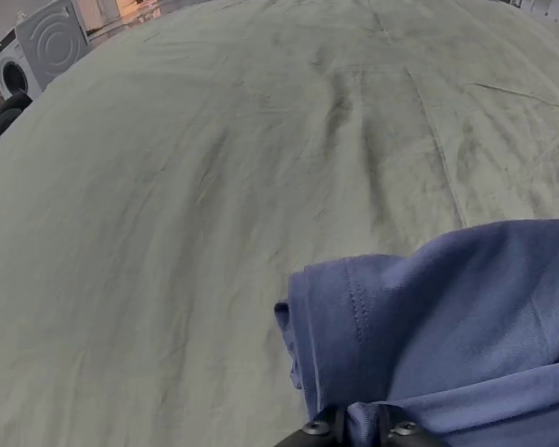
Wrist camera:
Q: Please tell me whether point (x=122, y=366) or point (x=435, y=247) is farther from the camera. Reply in plain English.
A: Measured from the camera, the farther of point (x=122, y=366) and point (x=435, y=247) is point (x=122, y=366).
Q: Which is the more distant of point (x=540, y=274) and point (x=142, y=117)? Reply in plain English.
A: Between point (x=540, y=274) and point (x=142, y=117), the greater distance from the camera belongs to point (x=142, y=117).
Q: Tell me if point (x=554, y=285) is nearer to the camera than 4 centimetres. Reply YES or NO.
A: NO.
Q: Can you tell how far point (x=212, y=149) is from the camera? Reply in plain English.
A: Point (x=212, y=149) sits 23.2 centimetres from the camera.
Q: Please tell me the depth of point (x=399, y=347) as seen from the camera. Reply in plain English.
A: The distance between the camera and point (x=399, y=347) comes out to 10.8 centimetres.
Q: How far do you reckon point (x=554, y=285) is from point (x=142, y=117)? Reply in plain English.
A: Point (x=554, y=285) and point (x=142, y=117) sit about 37.2 centimetres from each other.
